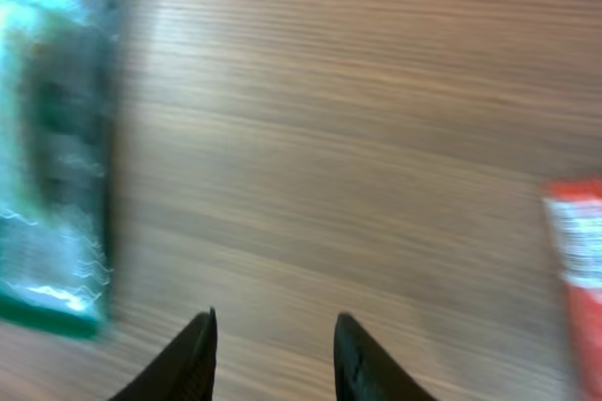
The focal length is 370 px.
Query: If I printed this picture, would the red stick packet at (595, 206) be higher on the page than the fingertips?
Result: yes
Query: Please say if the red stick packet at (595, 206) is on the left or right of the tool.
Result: right
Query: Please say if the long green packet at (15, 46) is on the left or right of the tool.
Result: left
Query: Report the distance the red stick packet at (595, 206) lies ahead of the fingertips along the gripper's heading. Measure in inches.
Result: 2.1 inches
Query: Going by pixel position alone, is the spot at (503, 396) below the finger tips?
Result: yes
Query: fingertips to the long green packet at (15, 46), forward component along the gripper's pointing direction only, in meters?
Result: 0.141 meters
